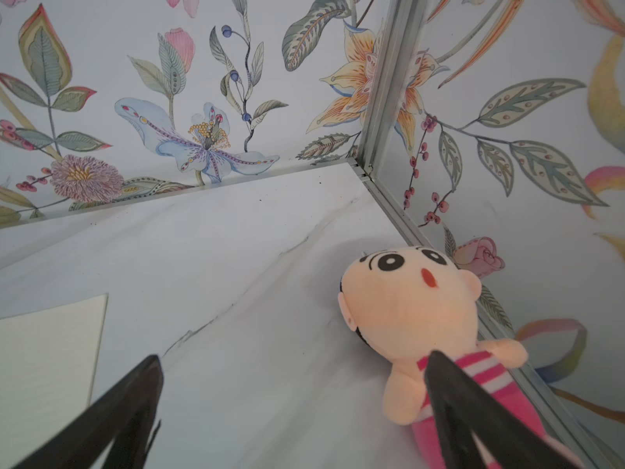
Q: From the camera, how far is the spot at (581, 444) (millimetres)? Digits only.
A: 276
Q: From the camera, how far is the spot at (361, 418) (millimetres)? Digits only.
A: 233
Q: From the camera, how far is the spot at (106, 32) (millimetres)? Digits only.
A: 260
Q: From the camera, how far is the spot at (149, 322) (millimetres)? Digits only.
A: 263
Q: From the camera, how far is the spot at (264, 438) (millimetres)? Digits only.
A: 215
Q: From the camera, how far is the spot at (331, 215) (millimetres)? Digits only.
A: 392
